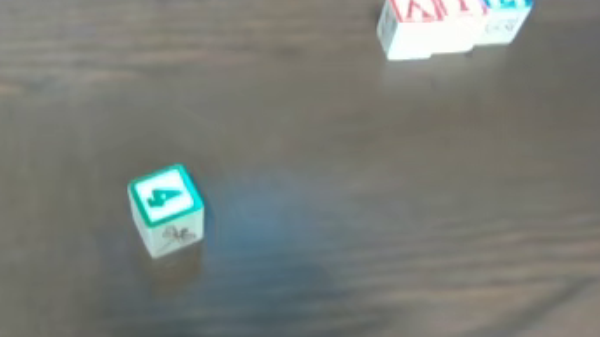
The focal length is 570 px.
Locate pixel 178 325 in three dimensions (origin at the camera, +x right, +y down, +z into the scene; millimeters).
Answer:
(-58, 75, 263)

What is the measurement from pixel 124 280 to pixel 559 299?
0.712 feet

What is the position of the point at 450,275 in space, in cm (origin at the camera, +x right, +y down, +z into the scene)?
(7.5, 5.4, 30.0)

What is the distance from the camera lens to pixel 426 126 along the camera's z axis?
1.167ft

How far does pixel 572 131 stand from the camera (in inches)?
14.51

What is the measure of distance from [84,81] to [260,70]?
111mm

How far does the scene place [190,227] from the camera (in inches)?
10.80

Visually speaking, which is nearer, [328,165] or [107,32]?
[328,165]

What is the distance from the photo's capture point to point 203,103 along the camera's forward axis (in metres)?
0.343

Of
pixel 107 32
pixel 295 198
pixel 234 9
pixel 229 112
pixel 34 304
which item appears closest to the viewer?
pixel 34 304

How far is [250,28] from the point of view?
0.385 m

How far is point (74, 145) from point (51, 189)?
0.031m

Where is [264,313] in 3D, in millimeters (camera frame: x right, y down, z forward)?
(-18, 70, 273)

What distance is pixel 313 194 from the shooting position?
12.45 inches

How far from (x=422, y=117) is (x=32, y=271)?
241 mm

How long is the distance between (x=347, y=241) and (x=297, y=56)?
135 millimetres

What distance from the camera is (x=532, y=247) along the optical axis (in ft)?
1.039

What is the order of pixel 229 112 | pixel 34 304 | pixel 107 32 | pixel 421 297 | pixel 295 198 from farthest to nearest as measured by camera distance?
pixel 107 32
pixel 229 112
pixel 295 198
pixel 421 297
pixel 34 304

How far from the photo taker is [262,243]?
0.966 ft

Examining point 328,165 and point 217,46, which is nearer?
point 328,165

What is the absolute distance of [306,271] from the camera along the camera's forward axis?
0.289 m

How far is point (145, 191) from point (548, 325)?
0.677ft

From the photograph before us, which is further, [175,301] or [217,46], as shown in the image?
[217,46]
